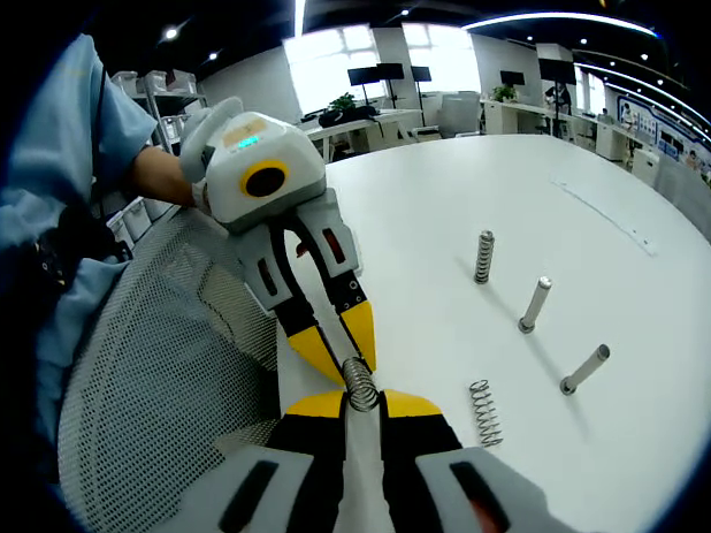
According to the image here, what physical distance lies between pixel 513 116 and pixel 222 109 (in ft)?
13.30

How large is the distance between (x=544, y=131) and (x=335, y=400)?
432.1cm

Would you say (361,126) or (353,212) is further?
(361,126)

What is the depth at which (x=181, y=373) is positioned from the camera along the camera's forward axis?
0.17m

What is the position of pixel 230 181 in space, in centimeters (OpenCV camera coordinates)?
(-6.6, -4.5, 11.1)

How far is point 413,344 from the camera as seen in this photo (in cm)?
20.4

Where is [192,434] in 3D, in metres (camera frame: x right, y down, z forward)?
(-0.146, 0.145, 0.140)

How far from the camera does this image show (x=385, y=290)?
0.26 metres

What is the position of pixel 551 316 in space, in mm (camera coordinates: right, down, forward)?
(195, 47, 181)

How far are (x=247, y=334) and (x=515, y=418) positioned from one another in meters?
0.30

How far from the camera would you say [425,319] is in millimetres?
222

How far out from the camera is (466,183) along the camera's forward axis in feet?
1.41

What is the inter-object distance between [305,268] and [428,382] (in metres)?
0.22

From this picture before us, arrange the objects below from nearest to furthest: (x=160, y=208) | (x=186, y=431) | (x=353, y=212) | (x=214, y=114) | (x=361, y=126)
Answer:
1. (x=214, y=114)
2. (x=186, y=431)
3. (x=353, y=212)
4. (x=160, y=208)
5. (x=361, y=126)

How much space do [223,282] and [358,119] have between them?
2.12 meters

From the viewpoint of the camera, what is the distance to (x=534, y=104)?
3.16 meters

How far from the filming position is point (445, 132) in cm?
197.9

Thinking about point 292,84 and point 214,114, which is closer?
point 214,114

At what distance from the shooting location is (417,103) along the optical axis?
148.09 inches

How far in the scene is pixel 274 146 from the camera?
109 mm

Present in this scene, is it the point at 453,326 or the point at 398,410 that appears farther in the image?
the point at 453,326

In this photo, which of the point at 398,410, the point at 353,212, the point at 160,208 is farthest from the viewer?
the point at 160,208

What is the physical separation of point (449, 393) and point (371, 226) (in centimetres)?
26.9
